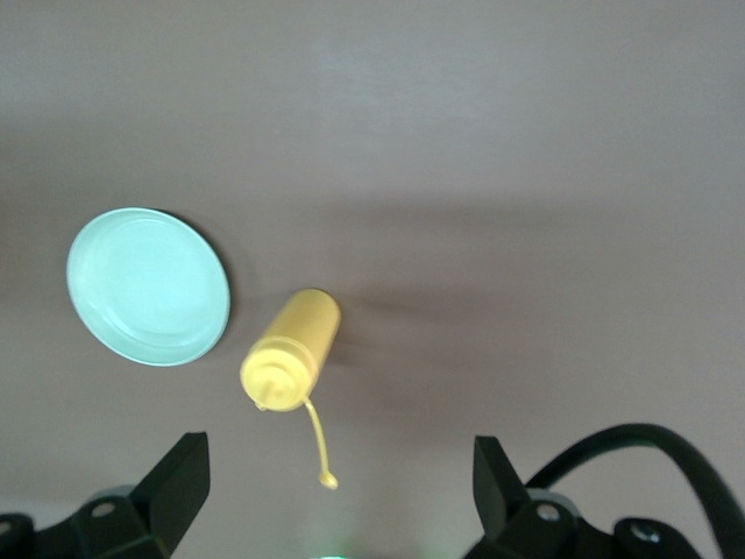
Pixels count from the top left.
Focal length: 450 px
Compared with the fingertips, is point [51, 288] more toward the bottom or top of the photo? top
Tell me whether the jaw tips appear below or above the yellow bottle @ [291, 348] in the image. below
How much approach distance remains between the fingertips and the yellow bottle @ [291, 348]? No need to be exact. 23cm
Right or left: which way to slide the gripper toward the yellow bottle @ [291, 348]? left
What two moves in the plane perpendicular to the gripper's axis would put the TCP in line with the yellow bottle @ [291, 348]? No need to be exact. left by 6cm, down by 3cm
